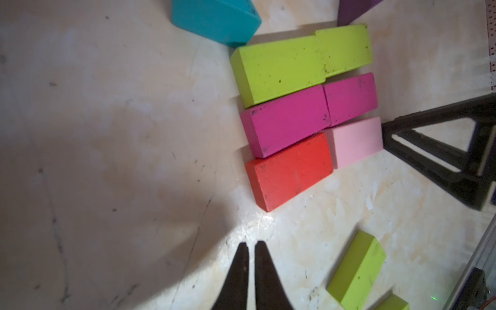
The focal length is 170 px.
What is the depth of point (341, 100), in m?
0.13
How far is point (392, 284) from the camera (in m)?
0.20
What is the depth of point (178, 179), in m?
0.10
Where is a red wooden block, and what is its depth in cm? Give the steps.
Position in the image: (281, 175)
Opposite edges: (283, 150), (300, 192)
Size in the image = sqrt((300 - 283)^2 + (192 - 150)^2) = 45 px
Real size: about 3.0 cm
Distance from the camera = focal length * real size / size in the image = 170 * 3.0 / 45 = 11.3 cm
